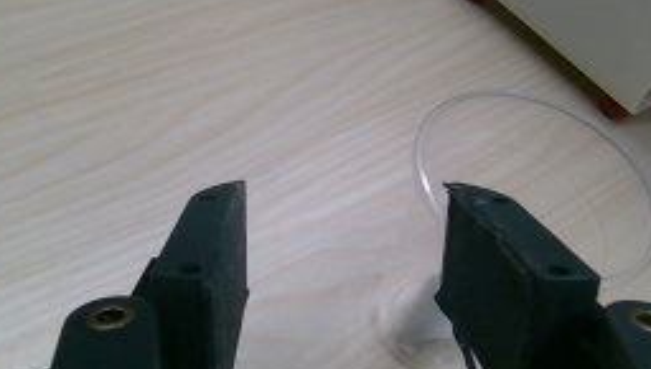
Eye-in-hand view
How far apart are point [339, 314] and point [258, 171] in real space, point to point, in inches? Number only. -> 3.2
Give me the depth of the cup at [540, 156]. Answer in inches. Number only. -> 7.5
What is the direct line distance between point [499, 283] and the cup at [540, 156], in inches? Number only. -> 4.6
nearer the camera? point [499, 283] or point [537, 108] -> point [499, 283]
Depth estimate for point [471, 19], please. Answer in inches. Number only. -> 14.7
What's the camera depth reading for point [357, 301], in inches? Number only. -> 8.9
